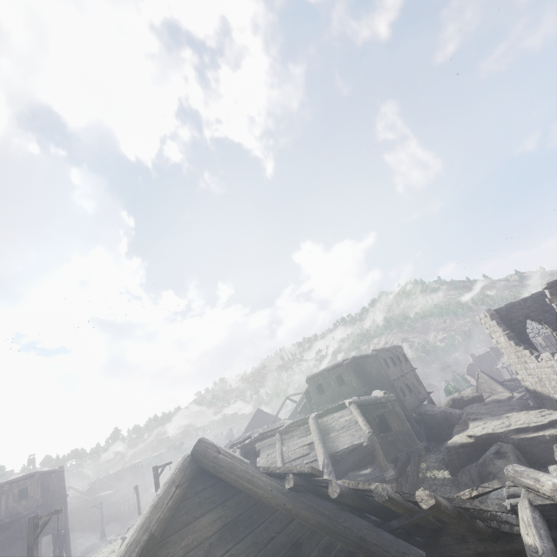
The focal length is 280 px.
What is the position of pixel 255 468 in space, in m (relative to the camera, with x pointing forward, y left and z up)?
(5.35, 0.44, -3.65)

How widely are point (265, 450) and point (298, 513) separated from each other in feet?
38.4

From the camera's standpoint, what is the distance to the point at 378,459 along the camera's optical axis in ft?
42.8

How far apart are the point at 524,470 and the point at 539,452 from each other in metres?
12.4

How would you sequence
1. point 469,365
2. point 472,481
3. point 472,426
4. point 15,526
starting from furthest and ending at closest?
1. point 469,365
2. point 15,526
3. point 472,426
4. point 472,481

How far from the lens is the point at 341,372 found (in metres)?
25.5

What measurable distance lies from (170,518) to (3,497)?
35404 mm

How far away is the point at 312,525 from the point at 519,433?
16481mm

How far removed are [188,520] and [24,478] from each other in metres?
35.2

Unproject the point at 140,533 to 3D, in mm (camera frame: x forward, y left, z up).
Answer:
(4215, 2088, -3853)

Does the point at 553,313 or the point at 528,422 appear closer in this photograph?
the point at 528,422

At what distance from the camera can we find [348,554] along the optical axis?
7160 mm

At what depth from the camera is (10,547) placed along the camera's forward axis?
2553 centimetres

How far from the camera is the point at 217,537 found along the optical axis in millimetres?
5117

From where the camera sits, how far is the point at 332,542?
689 centimetres

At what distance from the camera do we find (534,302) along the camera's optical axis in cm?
2203

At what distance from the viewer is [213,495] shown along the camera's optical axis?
546 centimetres

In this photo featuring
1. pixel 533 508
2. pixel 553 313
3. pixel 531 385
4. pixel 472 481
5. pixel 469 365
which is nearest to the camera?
pixel 533 508

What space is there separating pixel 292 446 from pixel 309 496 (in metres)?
10.8

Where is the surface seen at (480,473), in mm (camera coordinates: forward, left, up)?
(14367, -10439, -10079)

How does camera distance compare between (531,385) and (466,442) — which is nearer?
(466,442)

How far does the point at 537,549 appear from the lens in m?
4.30

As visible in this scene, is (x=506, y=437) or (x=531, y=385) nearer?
(x=506, y=437)
